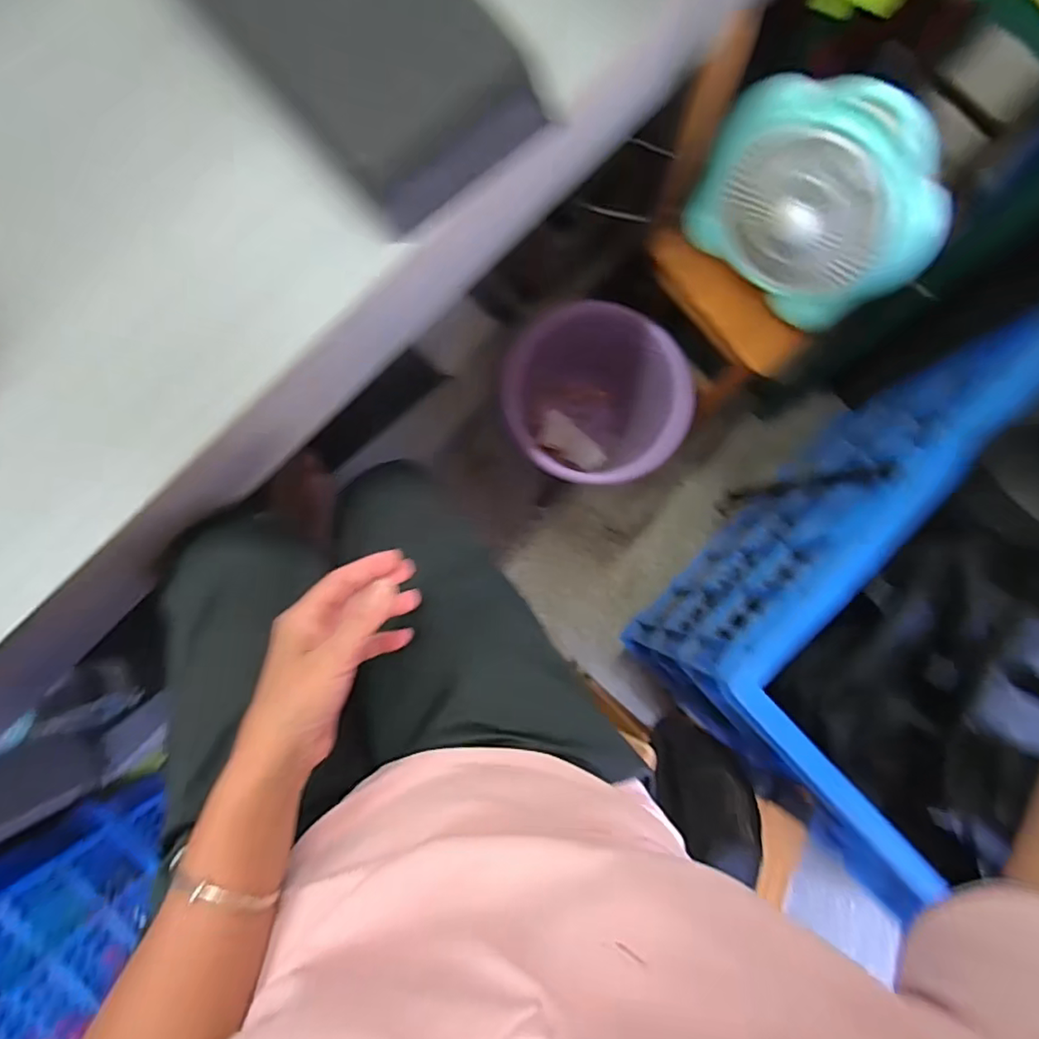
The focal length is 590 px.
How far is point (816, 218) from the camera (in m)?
0.617
